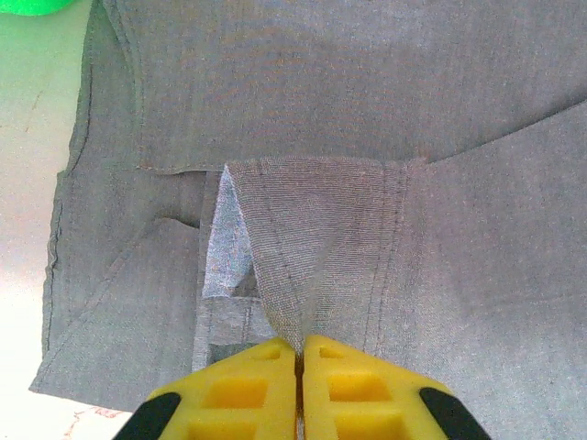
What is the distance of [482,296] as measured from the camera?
172mm

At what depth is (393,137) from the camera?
17.7 centimetres

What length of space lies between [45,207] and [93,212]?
28 millimetres

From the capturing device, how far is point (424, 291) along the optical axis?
0.17 m

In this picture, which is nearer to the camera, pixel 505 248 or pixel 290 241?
pixel 290 241

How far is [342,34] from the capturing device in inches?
6.90

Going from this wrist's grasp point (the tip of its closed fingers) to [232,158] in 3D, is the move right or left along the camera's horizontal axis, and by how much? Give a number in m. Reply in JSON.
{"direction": "left", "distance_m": 0.033}

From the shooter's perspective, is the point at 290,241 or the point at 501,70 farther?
the point at 501,70

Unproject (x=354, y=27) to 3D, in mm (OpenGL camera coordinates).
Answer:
(29, 93, -174)

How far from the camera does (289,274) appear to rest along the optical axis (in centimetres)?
10.6

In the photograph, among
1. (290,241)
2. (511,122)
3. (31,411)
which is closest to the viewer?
(290,241)

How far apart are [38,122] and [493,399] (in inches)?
10.74

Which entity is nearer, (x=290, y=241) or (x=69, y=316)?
(x=290, y=241)

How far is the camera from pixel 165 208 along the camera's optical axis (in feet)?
0.63

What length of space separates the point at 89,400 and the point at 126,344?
4.1 centimetres

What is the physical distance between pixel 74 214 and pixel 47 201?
1.7 cm

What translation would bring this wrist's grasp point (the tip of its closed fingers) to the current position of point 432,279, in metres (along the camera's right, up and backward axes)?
(0.064, 0.007, -0.076)

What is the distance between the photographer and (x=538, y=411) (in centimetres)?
17.2

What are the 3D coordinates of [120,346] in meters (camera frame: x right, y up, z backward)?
(-0.096, -0.070, -0.199)

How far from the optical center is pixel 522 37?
0.17 meters

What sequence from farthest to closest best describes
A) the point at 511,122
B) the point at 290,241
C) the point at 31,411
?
the point at 31,411 → the point at 511,122 → the point at 290,241

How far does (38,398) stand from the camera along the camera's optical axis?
0.679ft

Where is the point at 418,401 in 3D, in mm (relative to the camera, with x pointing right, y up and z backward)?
(21, -31, -60)

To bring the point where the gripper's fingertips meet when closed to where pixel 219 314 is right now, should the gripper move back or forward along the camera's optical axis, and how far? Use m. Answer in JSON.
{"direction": "forward", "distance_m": 0.085}

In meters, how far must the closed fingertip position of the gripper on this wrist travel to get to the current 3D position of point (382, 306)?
0.07

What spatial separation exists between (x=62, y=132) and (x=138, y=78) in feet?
0.17

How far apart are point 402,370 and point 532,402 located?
0.15 m
